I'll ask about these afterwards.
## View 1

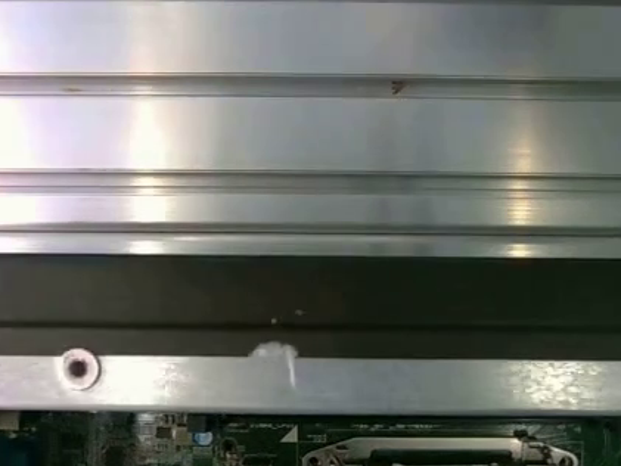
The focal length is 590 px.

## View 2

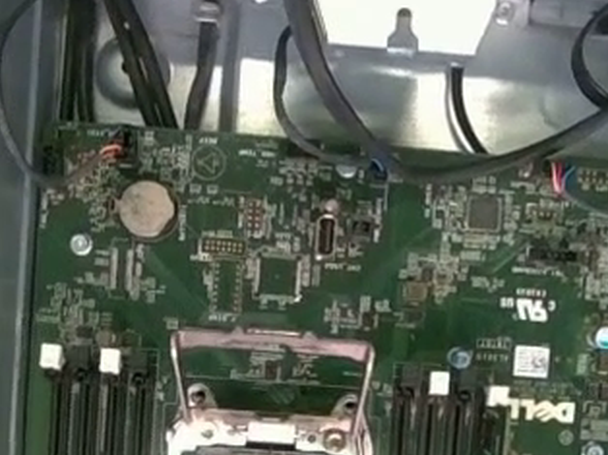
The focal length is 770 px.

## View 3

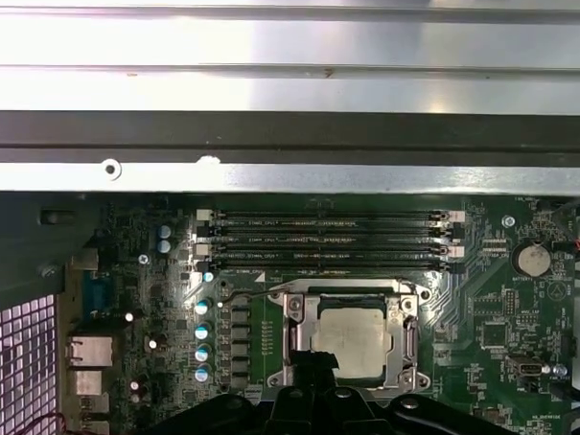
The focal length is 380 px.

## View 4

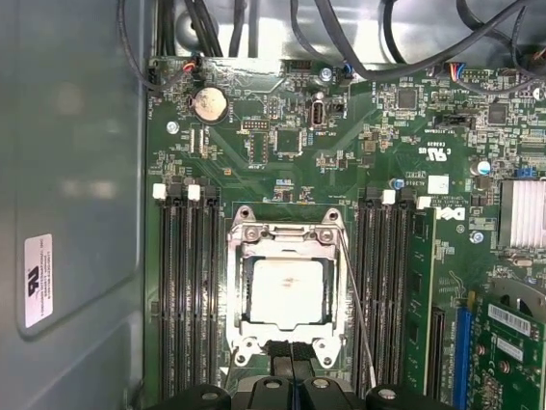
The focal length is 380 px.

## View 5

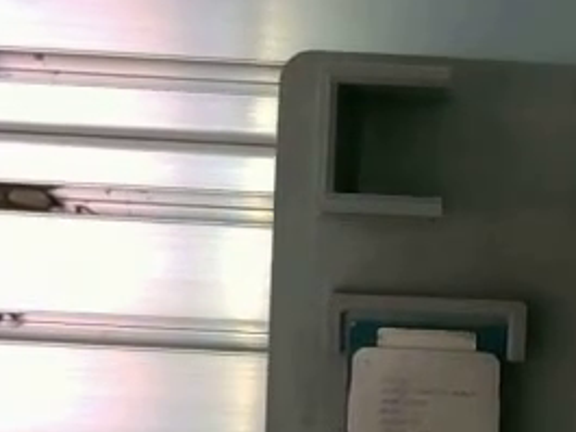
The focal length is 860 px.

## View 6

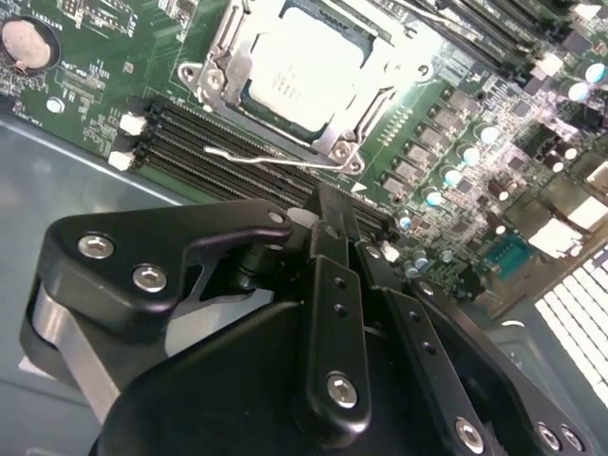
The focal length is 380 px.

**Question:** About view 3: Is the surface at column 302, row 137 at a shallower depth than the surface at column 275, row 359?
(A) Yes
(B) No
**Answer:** (A) Yes

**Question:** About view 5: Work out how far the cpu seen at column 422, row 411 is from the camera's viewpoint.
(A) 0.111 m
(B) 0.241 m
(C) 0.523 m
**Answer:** (B) 0.241 m

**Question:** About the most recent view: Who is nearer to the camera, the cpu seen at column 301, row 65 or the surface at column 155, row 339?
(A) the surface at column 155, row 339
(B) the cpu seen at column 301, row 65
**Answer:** (A) the surface at column 155, row 339

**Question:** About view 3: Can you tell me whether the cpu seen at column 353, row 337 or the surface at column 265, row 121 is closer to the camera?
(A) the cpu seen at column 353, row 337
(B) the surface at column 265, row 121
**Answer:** (B) the surface at column 265, row 121

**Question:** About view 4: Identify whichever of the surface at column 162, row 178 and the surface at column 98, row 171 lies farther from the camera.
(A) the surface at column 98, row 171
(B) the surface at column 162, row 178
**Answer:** (B) the surface at column 162, row 178

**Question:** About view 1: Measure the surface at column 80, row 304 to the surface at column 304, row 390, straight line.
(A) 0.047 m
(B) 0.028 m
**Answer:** (B) 0.028 m

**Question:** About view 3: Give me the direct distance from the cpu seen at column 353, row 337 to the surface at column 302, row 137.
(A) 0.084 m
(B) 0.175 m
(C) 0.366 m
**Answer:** (B) 0.175 m

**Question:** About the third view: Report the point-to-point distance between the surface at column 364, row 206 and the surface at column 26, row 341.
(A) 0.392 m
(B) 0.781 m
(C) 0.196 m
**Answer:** (C) 0.196 m

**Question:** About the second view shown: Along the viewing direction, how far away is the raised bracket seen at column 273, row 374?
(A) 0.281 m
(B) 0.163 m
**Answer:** (A) 0.281 m

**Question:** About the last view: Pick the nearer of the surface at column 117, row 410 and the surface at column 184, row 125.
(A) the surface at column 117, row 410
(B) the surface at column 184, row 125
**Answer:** (A) the surface at column 117, row 410

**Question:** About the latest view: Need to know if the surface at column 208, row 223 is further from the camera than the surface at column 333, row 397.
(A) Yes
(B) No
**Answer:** (A) Yes

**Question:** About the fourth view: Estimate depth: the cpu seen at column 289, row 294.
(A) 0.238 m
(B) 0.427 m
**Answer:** (A) 0.238 m

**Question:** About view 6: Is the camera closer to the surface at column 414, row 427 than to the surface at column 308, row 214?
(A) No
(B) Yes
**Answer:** (B) Yes

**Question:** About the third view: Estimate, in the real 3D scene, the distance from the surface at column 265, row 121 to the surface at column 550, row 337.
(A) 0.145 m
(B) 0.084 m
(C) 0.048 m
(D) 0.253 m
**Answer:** (D) 0.253 m

